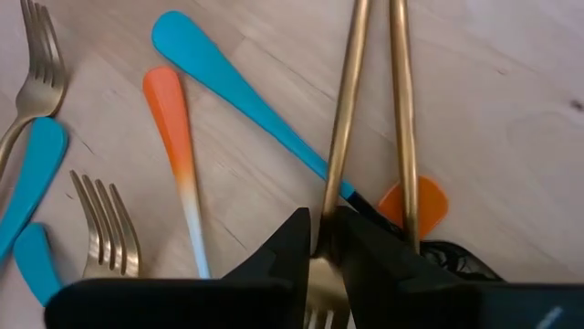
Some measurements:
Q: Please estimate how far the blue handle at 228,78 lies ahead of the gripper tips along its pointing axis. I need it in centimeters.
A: 2.9 cm
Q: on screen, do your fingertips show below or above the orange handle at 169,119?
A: below
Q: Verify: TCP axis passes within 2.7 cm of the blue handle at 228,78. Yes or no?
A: no
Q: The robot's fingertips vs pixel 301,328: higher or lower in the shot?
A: higher
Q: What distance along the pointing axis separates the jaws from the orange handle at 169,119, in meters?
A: 0.027 m
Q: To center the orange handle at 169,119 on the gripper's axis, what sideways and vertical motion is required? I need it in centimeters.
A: 6.3 cm left, 3.2 cm up
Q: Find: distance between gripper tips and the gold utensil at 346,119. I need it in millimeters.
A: 38 mm
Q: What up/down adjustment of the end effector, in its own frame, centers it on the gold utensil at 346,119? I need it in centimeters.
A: 3.5 cm up
